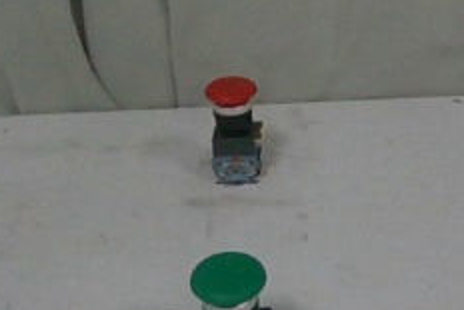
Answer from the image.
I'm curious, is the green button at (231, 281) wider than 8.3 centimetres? no
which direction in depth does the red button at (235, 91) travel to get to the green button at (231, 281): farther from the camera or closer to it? closer
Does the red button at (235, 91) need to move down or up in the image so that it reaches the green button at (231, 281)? down
